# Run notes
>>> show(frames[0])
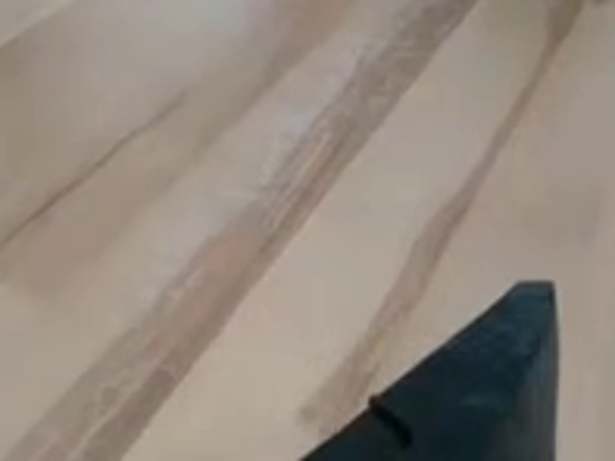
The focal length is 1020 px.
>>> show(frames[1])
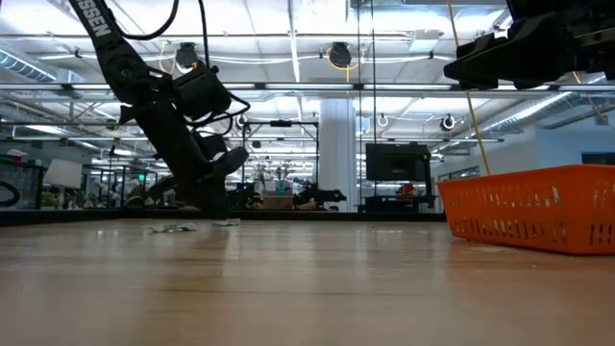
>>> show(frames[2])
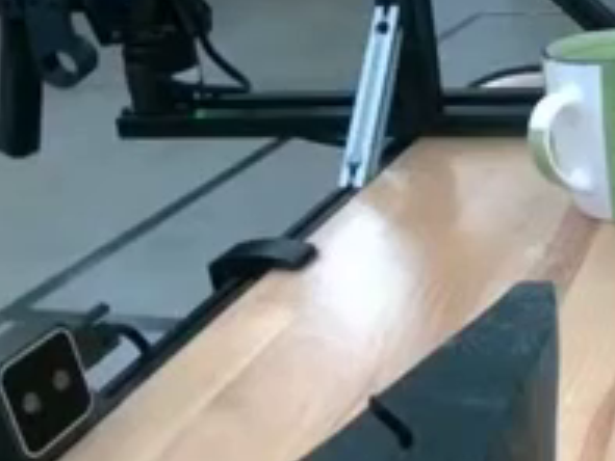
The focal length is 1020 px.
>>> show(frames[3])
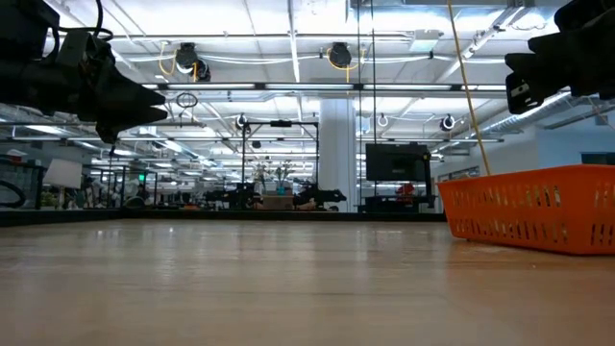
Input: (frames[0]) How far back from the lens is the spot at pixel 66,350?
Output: It's 310 millimetres away.
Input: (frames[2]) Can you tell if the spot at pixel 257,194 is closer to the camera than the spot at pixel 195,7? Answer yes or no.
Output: No
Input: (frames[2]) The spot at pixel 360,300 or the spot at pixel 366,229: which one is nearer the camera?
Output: Pretty sure it's the spot at pixel 360,300.
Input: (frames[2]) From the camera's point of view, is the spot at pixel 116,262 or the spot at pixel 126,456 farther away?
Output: That's the spot at pixel 116,262.
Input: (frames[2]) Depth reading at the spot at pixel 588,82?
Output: That's 545 millimetres.
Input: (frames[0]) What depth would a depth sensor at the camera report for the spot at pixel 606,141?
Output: The spot at pixel 606,141 sits about 409 millimetres away.
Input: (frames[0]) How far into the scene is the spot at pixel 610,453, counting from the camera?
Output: Roughly 293 millimetres.
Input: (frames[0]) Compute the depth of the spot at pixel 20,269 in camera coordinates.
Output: 331 millimetres or so.
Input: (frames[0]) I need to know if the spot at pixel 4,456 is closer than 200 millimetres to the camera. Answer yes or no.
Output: No
